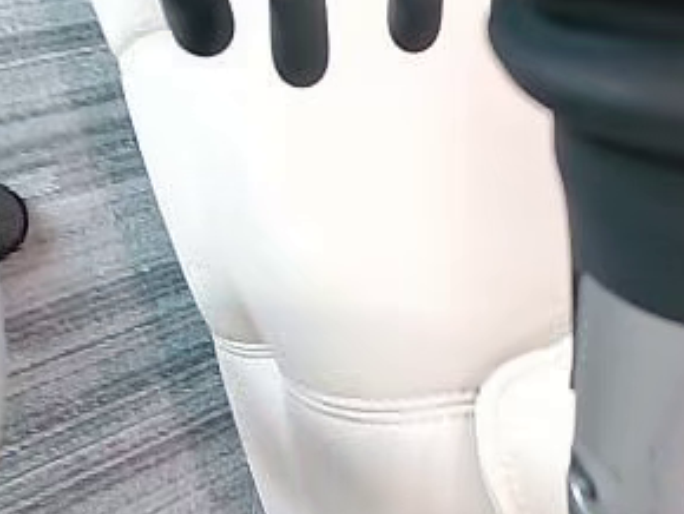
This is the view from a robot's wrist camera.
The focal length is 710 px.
1. From this vantage point, how far off is the spot at pixel <621, 418>? Round it. Reply in plain English.
About 3 in.
2. When you look at this photo, can you tell me which of the two, the spot at pixel <562, 12> or the spot at pixel <166, 335>, is positioned farther away from the camera that took it? Reply in plain English.
Probably the spot at pixel <166, 335>.
3. What is the depth value of the spot at pixel <55, 265>? Round it. Reply in plain English.
Somewhere near 24 in.
4. Need the farther of the spot at pixel <248, 496> and the spot at pixel <281, 288> from the camera. Reply in plain English.
The spot at pixel <248, 496>, I'd say.
5. The spot at pixel <69, 505> and the spot at pixel <562, 12>: distance? Round it. Reply in plain English.
Estimated: 25 in.
